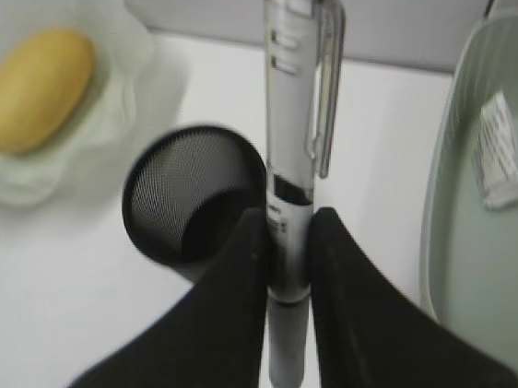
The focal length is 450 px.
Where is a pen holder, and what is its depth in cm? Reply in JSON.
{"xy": [193, 184], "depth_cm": 30.3}
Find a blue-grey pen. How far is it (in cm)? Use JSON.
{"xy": [305, 14], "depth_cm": 8.5}
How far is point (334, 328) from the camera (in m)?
0.080
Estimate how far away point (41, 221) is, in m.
0.351
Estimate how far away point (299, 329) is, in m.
0.129
